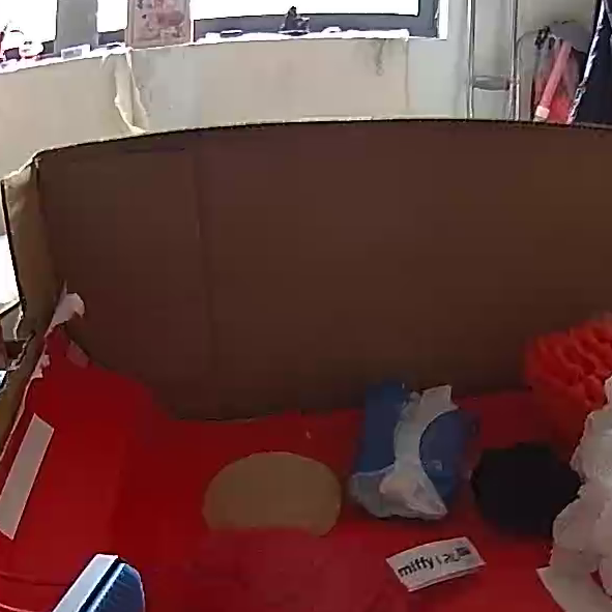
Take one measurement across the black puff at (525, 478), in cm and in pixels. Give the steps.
Physical span ≈ 3.8 cm
Edges: (495, 527), (548, 443)
Span in the image = √((548 - 495)² + (527 - 443)²) = 99 px
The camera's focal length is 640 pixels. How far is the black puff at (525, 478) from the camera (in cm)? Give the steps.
Distance = focal length · physical span / span in the image = 640 · 3.8 / 99 = 24.6 cm
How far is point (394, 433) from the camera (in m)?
0.259
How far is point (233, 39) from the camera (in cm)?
154.2
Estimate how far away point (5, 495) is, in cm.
18.7
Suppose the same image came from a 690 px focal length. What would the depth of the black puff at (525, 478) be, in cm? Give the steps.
Distance = focal length · physical span / span in the image = 690 · 3.8 / 99 = 26.5 cm
